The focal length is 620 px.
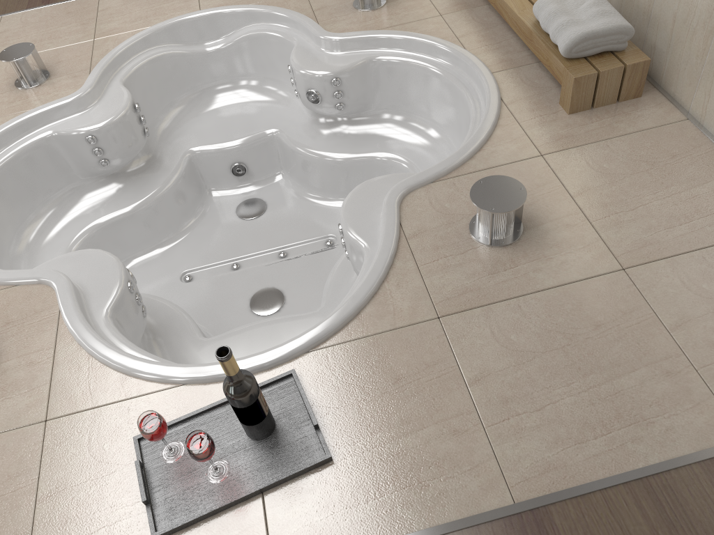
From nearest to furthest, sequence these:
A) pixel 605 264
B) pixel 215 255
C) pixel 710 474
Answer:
pixel 710 474, pixel 605 264, pixel 215 255

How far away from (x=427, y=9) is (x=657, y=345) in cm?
181

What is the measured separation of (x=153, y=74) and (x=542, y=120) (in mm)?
1778

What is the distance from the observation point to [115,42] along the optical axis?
9.18ft

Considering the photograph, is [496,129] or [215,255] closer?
[496,129]

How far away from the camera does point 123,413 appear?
4.90 feet

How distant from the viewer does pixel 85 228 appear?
2578 mm

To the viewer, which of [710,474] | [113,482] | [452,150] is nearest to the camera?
[710,474]

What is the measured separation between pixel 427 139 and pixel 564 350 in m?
1.41

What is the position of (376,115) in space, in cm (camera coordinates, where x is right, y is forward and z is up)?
(9, 273, 67)

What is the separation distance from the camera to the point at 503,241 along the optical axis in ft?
5.61

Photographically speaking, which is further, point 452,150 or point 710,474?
point 452,150

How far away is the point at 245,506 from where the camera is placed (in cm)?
131

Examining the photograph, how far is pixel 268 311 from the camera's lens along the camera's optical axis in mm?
2471

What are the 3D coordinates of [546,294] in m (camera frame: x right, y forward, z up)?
(0.48, 1.58, -0.07)

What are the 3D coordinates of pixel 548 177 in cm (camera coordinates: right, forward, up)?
(58, 186, 27)

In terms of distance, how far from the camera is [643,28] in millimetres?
2103

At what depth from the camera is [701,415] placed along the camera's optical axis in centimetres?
132

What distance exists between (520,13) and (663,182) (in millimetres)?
872

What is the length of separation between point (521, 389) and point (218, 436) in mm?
698

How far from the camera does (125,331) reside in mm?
1866

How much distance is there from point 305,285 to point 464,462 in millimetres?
1354
